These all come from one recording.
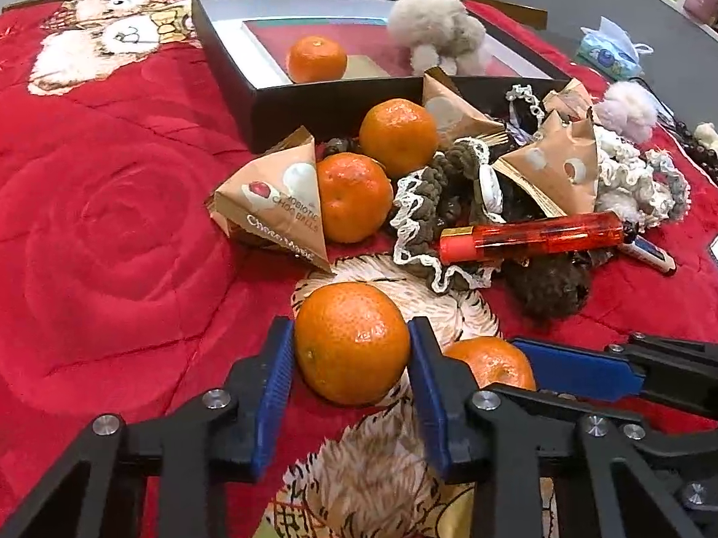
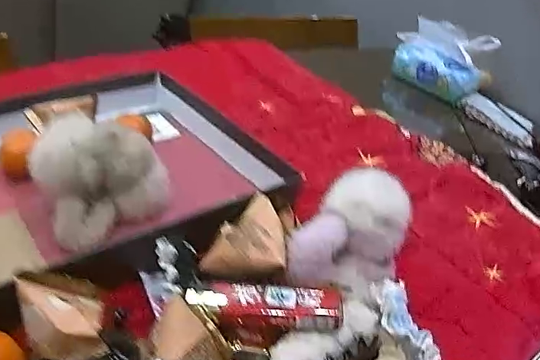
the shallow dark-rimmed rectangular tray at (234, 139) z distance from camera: 38.7 centimeters
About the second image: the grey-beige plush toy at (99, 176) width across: 7.8 centimeters
